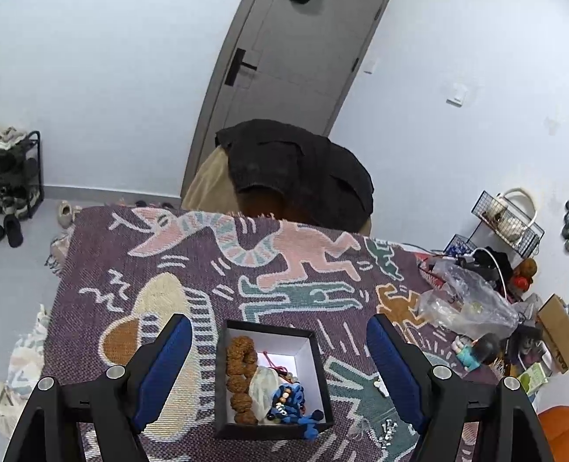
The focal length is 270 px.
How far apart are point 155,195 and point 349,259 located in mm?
1507

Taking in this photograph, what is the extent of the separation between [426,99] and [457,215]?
0.61m

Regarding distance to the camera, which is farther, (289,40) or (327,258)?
(289,40)

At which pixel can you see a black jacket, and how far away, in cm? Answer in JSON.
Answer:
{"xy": [297, 172], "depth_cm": 70.1}

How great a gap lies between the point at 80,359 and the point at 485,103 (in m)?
1.42

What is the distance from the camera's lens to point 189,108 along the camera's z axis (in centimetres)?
140.1

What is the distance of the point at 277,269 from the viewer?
0.46 meters

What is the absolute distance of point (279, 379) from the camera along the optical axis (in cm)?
25.5

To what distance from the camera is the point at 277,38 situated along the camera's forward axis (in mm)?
1293

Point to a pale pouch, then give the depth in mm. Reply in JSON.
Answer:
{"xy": [262, 389], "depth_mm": 239}

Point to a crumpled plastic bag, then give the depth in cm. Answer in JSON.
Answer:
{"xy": [468, 303], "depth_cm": 48.0}

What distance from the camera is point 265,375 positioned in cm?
25.4

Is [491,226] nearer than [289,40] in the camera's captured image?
Yes

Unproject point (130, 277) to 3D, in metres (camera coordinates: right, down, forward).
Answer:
(-0.206, 0.061, 0.317)

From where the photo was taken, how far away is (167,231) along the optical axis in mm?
408

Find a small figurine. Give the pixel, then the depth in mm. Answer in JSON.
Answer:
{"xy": [477, 354], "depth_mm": 378}

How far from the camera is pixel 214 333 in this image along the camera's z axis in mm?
304

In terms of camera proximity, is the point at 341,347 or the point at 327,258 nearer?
the point at 341,347

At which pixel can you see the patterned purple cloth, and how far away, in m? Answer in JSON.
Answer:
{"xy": [196, 259], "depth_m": 0.398}

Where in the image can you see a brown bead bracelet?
(241, 373)

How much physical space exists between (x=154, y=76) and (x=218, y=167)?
1069 mm

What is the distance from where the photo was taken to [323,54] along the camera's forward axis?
1.44m

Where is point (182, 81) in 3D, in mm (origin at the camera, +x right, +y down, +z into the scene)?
(-567, -859, 1284)
